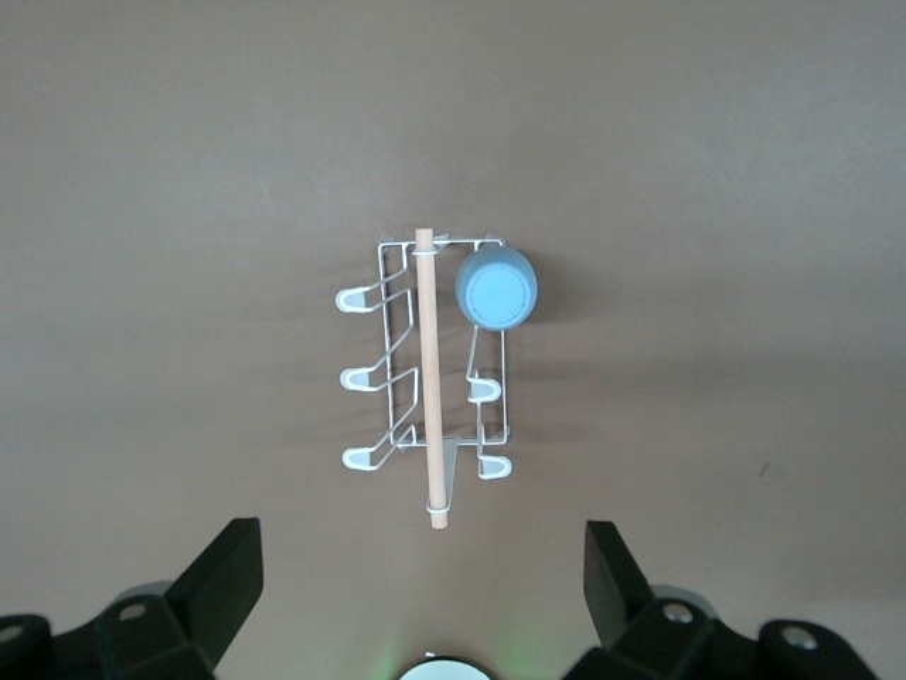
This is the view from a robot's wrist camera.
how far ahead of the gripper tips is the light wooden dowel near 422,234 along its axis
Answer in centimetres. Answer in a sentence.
The forward distance from the fingertips along the gripper's pointing direction to the light wooden dowel near 422,234 is 26.4 centimetres.
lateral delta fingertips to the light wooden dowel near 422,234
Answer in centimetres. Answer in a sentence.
The left/right displacement of the light wooden dowel near 422,234 relative to the tool tip is 1.7 centimetres left.
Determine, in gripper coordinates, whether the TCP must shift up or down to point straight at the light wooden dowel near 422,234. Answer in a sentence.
To aim directly at the light wooden dowel near 422,234, the end effector must shift, in its own frame, up.
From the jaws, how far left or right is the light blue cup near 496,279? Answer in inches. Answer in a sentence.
Lining my fingers up with the light blue cup near 496,279 takes a sideways move of 1.6 inches right.
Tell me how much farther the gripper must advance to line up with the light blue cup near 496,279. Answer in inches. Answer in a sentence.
Projected onto the approach axis, the distance from the fingertips to the light blue cup near 496,279 comes to 11.1 inches.
